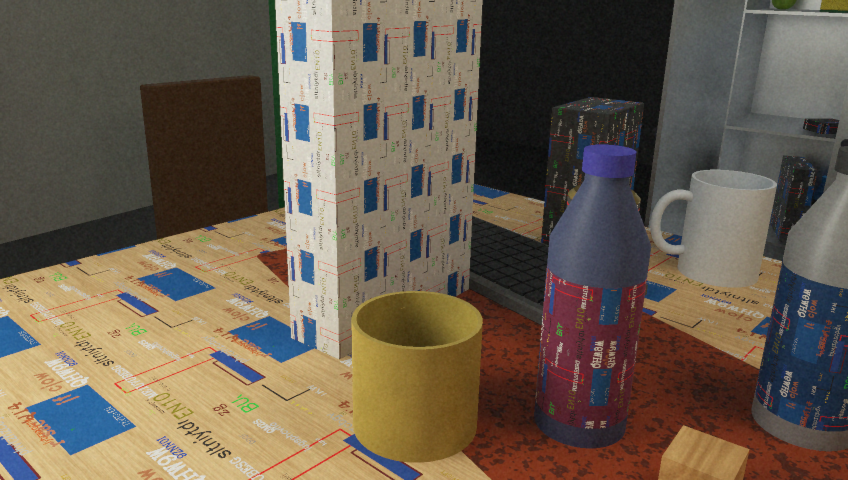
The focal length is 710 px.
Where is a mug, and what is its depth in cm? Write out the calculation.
Pixel: (720, 226)
Edges: (652, 213), (766, 236)
Apparent span = √((766 - 652)² + (236 - 213)²) = 116 px
True span ≈ 11.0 cm
Depth = focal length × true span / apparent span = 710 × 11.0 / 116 = 67.3 cm
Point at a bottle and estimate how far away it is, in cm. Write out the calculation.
Pixel: (593, 306)
Edges: (581, 447), (609, 145)
Apparent span = √((609 - 581)² + (447 - 145)²) = 303 px
True span ≈ 19.2 cm
Depth = focal length × true span / apparent span = 710 × 19.2 / 303 = 45.0 cm
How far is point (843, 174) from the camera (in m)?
0.422
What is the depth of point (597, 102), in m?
0.768
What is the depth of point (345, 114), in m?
0.493
